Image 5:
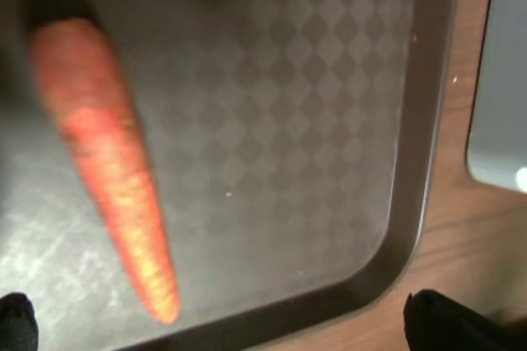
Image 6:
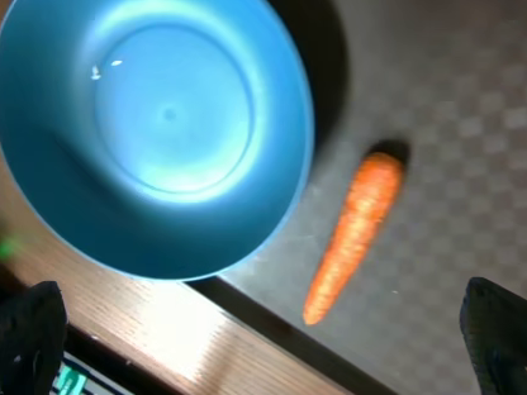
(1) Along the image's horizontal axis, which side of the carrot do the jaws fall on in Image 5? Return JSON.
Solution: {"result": "right"}
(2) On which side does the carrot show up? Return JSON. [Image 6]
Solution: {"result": "right"}
